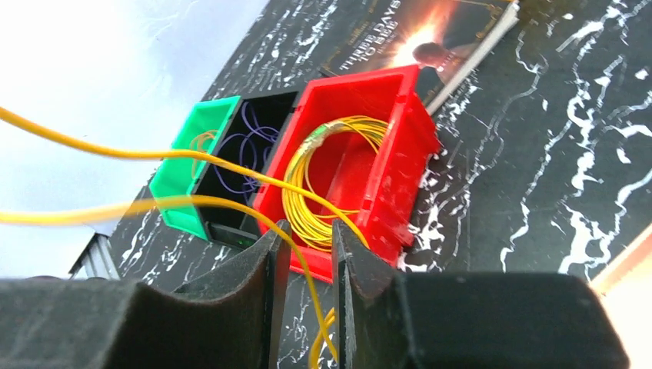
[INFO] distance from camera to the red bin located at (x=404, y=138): 25.3 cm.
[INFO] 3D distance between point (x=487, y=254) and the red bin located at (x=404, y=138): 10.5 cm.
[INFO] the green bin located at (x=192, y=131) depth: 48.7 cm.
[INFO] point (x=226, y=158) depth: 39.6 cm.
